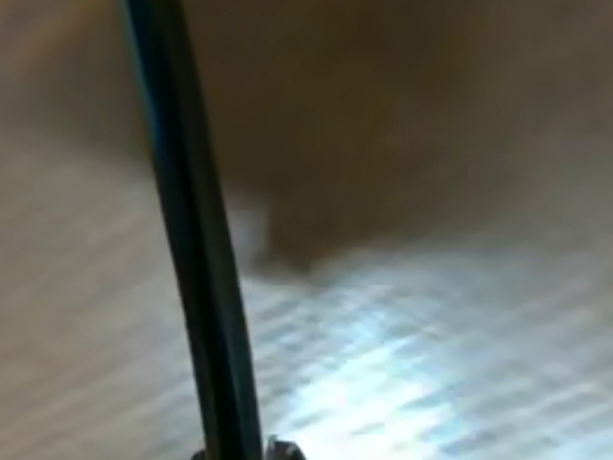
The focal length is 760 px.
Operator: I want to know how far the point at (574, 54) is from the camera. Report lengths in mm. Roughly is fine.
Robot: 108 mm
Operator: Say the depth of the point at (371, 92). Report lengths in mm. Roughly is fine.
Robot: 112 mm
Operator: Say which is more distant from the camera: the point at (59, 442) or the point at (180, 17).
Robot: the point at (59, 442)
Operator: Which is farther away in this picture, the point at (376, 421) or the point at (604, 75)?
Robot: the point at (376, 421)
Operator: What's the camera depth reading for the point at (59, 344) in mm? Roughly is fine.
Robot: 130 mm
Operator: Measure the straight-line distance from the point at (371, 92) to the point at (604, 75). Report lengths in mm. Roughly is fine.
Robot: 31 mm
